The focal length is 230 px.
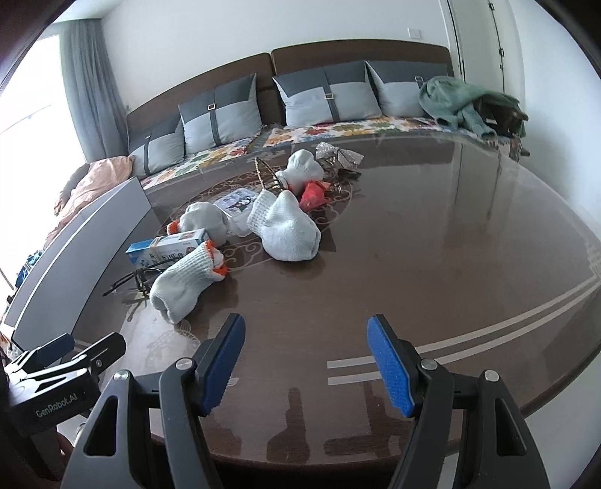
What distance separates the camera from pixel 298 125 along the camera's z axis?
118.2cm

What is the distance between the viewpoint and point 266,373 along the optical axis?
0.16 metres

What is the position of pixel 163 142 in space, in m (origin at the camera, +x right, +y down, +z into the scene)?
(-0.951, -0.784, 1.214)

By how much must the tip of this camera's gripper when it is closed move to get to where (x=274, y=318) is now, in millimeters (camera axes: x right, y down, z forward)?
(-27, 17, 70)

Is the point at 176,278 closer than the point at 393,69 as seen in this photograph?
Yes

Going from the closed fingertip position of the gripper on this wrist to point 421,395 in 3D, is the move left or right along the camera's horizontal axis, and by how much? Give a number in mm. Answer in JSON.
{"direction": "right", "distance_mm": 39}

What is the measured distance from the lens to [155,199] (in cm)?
55.9

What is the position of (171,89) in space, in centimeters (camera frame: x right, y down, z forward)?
(-98.5, -125.3, 115.6)

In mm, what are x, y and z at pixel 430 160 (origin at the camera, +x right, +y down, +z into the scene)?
(265, -205, 400)

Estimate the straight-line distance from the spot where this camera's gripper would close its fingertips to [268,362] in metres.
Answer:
0.07

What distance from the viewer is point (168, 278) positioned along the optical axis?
0.661ft

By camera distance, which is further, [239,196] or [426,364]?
[239,196]

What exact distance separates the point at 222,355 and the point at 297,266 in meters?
0.16

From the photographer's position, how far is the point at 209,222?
0.27 m

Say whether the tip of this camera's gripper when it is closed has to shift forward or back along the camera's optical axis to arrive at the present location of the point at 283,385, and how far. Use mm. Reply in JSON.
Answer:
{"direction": "forward", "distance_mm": 22}

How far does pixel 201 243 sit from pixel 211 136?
1.33 meters

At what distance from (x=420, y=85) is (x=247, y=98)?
1.07 metres

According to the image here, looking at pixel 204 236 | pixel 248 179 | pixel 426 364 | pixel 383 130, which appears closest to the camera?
pixel 426 364

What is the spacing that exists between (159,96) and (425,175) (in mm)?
1894

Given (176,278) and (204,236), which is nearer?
(176,278)

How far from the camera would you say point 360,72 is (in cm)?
104.0

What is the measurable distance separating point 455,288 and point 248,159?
0.60 meters

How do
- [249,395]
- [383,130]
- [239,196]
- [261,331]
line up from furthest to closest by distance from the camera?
1. [383,130]
2. [239,196]
3. [261,331]
4. [249,395]

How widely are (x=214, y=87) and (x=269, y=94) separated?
39.9cm

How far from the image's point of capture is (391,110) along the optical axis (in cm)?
109.7

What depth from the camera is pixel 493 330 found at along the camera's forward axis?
13.8 centimetres

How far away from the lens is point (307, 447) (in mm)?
113
